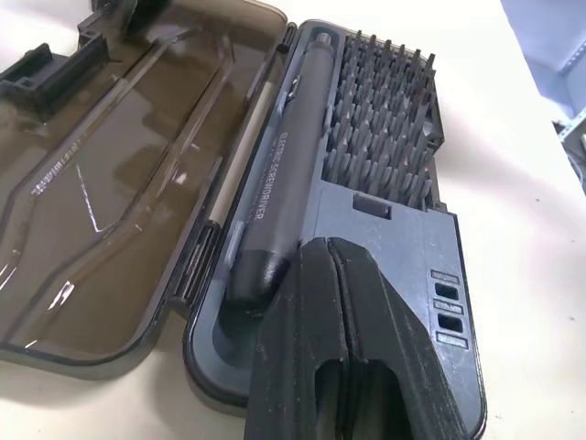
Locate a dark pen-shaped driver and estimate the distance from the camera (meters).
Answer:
[279, 175], 0.112 meters

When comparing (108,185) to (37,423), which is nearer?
(37,423)

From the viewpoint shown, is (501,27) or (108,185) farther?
(501,27)

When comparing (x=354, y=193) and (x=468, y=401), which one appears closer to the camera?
(x=468, y=401)

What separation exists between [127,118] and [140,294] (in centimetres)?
7.4

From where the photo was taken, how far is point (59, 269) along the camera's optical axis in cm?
9.8

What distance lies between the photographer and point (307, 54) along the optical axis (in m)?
0.16

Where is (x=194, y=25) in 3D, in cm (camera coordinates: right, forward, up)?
(-5.2, 18.8, 10.3)

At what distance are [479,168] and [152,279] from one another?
15.7 centimetres

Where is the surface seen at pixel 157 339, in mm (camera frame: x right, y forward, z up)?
(-36, 96, -31)

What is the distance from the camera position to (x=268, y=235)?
0.317 feet

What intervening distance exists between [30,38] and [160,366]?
0.16 metres

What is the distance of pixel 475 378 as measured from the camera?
0.09 metres

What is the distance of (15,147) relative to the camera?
11.8 centimetres

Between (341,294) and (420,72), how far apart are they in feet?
0.44

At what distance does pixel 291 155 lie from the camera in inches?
4.66

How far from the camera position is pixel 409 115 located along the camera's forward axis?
0.448 feet

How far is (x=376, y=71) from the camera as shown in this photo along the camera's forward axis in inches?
6.50
